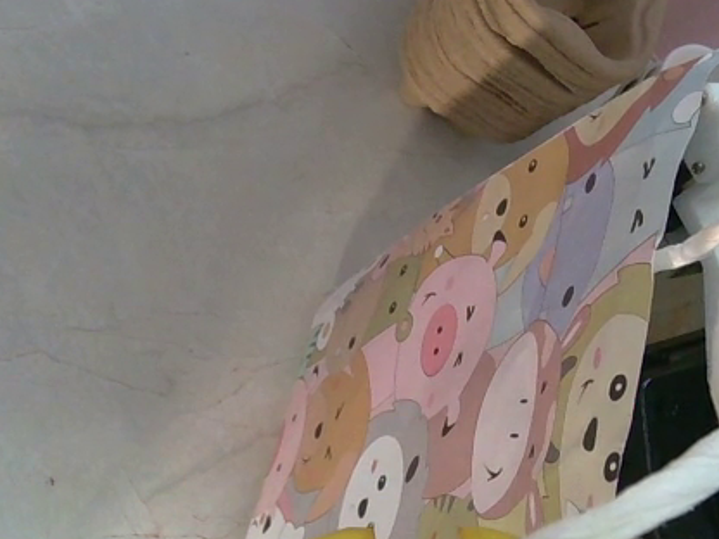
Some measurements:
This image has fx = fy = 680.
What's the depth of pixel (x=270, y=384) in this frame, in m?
I'd say 0.368 m.
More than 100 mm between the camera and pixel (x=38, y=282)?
Yep
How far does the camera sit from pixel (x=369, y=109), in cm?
Depth: 43.8 cm.
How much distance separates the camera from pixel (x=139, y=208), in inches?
The camera is 14.3 in from pixel (x=139, y=208).
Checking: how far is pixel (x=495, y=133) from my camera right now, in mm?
417 mm from the camera.
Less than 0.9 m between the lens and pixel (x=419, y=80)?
Yep
